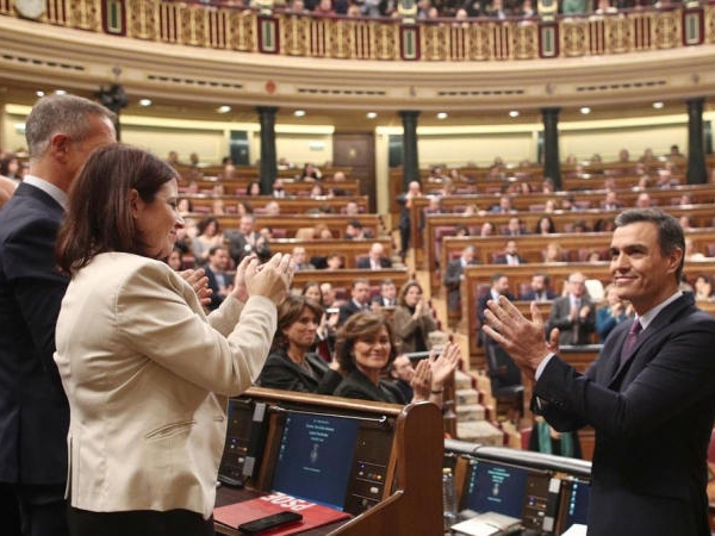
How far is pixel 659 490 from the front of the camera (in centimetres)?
151

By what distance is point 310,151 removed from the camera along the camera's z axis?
48.4 ft

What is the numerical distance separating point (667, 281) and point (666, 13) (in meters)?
11.7

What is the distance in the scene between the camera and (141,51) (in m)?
10.5

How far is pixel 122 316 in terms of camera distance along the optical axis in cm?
113

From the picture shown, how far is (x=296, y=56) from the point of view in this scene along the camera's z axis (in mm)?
11770

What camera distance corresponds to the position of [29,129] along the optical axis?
4.95 ft

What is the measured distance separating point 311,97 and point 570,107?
416cm

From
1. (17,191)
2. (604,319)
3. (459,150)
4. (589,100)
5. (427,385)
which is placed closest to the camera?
(17,191)

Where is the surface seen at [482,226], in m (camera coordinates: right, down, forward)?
(1.42, -0.47, 9.17)

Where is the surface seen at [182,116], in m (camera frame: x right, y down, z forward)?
(-2.96, -2.57, 13.44)

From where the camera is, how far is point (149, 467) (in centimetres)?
112

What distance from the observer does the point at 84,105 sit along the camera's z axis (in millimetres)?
1507

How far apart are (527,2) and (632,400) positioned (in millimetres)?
12200

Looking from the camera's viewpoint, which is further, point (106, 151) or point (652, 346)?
point (652, 346)

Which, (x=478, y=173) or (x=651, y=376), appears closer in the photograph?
(x=651, y=376)

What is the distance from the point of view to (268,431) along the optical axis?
6.38ft

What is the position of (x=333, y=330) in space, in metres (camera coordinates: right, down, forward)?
(-0.17, 0.43, 5.49)

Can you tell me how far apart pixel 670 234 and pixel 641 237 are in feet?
0.19

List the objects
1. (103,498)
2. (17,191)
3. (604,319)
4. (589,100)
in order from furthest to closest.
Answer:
(589,100)
(604,319)
(17,191)
(103,498)

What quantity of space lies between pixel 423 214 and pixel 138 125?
5.90 metres

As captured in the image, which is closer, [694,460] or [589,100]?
[694,460]

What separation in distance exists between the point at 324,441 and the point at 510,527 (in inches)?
31.5
